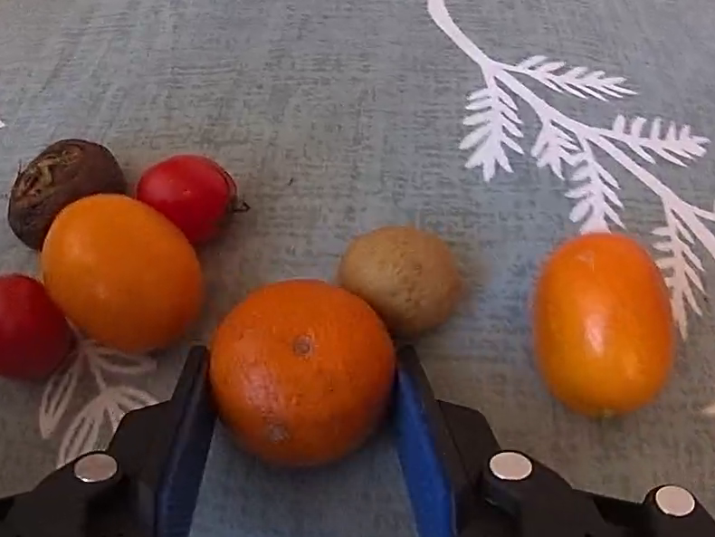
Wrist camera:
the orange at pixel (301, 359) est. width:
4 cm
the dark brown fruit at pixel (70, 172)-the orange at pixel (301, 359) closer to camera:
the orange
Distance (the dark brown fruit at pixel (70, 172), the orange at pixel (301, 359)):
10 cm
